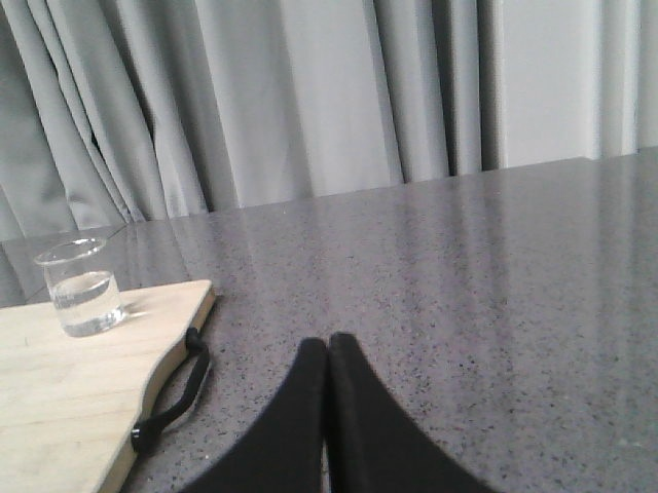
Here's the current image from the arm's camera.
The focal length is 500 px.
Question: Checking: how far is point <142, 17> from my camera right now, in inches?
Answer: around 26.2 in

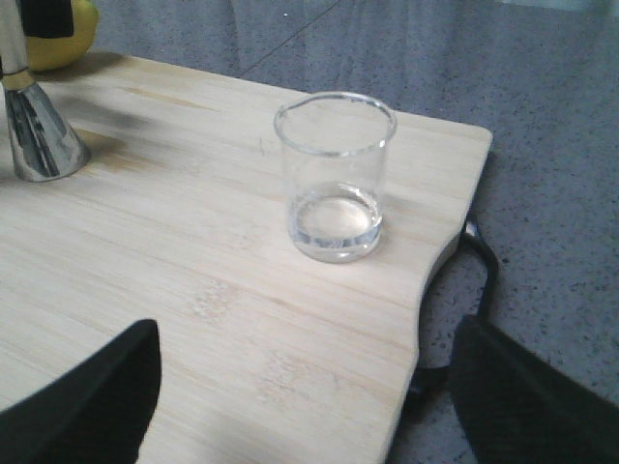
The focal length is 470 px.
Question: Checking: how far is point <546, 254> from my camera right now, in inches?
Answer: around 9.4 in

